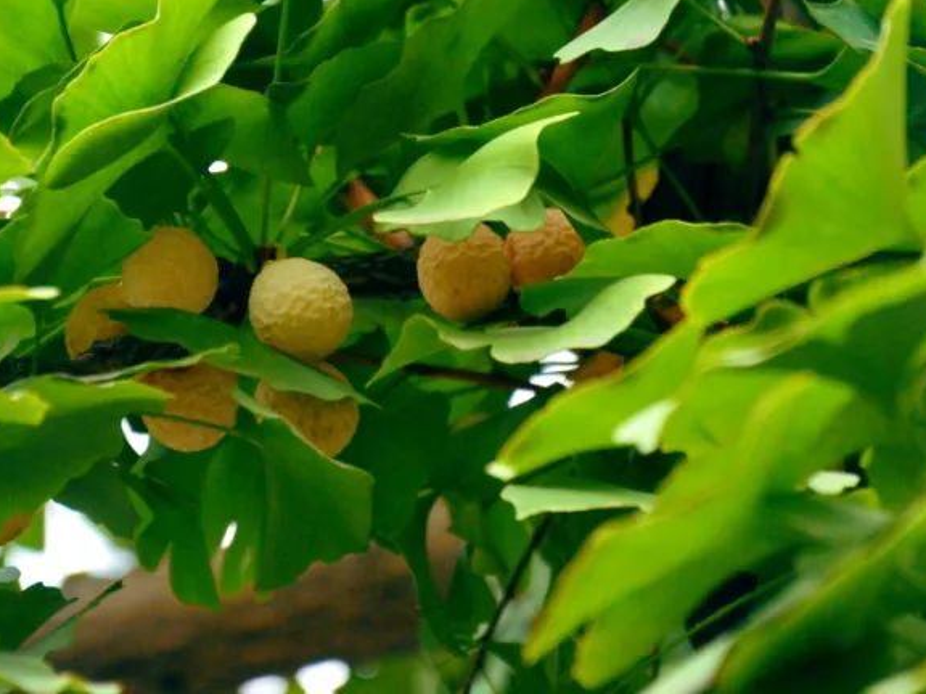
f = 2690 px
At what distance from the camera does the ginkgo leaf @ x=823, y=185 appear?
Somewhere near 49.3 centimeters.
